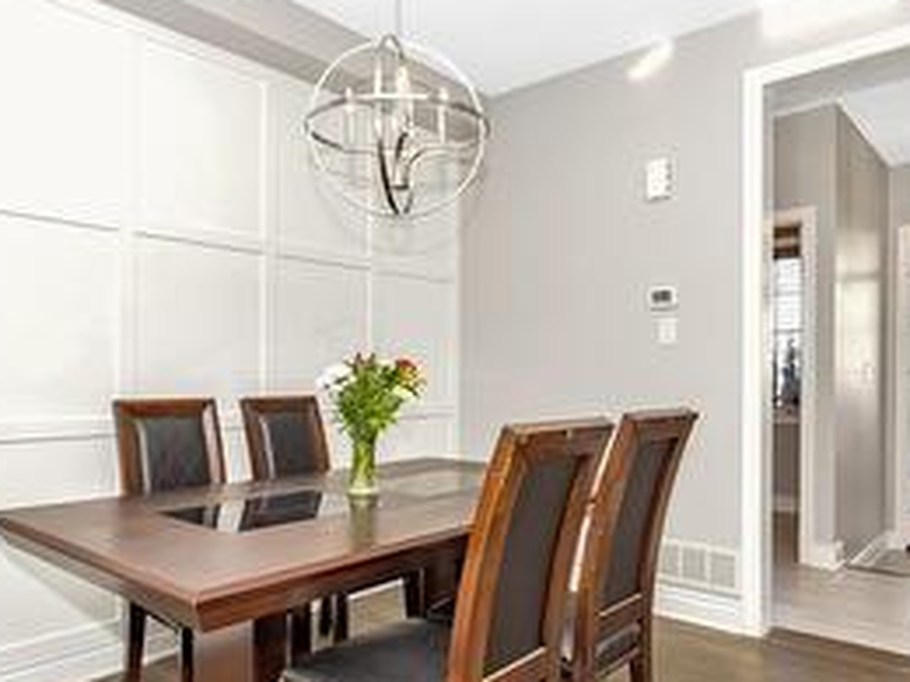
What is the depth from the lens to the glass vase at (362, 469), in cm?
242.3
